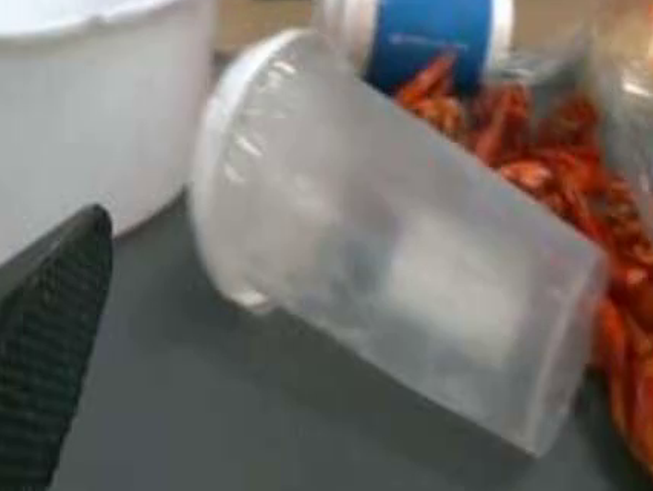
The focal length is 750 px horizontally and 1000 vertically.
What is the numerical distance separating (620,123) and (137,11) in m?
0.23

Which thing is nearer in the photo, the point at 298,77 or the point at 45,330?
the point at 45,330

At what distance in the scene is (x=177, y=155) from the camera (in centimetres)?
37.4

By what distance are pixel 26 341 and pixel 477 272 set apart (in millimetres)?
163

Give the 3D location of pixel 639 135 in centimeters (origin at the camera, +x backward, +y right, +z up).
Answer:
(-37.8, 16.1, 4.2)

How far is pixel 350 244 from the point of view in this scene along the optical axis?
254 mm

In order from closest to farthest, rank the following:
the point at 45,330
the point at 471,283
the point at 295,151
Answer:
the point at 45,330 < the point at 471,283 < the point at 295,151

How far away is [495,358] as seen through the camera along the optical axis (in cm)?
23.4

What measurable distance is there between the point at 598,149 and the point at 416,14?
0.14 m

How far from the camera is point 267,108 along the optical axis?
270 millimetres

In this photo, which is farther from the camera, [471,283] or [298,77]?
[298,77]

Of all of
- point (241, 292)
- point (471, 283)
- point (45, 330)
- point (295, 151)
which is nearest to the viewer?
point (45, 330)

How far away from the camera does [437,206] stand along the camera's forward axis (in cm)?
24.8

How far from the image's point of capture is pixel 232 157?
268 mm

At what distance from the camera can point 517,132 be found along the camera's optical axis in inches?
15.99

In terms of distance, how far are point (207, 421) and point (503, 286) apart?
110mm

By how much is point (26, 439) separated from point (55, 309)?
0.01 meters

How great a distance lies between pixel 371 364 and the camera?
296 millimetres

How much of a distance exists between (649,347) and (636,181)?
0.08m

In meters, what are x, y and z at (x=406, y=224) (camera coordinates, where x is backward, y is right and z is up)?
(-0.247, 0.027, 0.006)

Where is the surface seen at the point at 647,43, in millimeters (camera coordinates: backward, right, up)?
(-440, 194, 91)

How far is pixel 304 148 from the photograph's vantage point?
0.26 m
